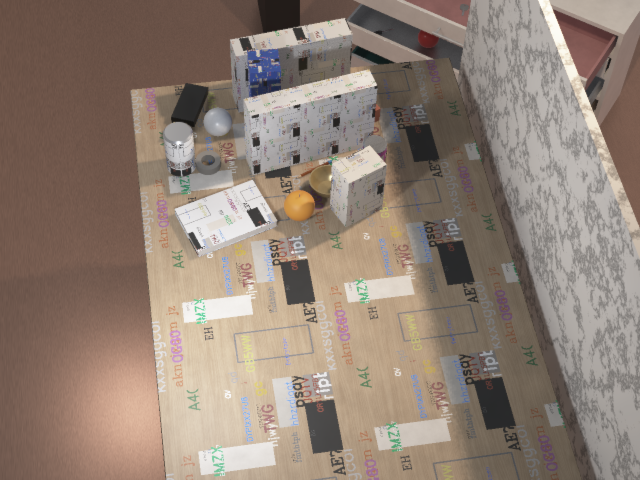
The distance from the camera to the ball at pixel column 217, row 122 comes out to 2.7 m.
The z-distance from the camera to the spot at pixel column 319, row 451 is 2.3 m.
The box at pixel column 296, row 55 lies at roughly 2.7 m from the camera.
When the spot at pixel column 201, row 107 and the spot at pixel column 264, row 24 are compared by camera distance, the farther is the spot at pixel column 264, row 24.
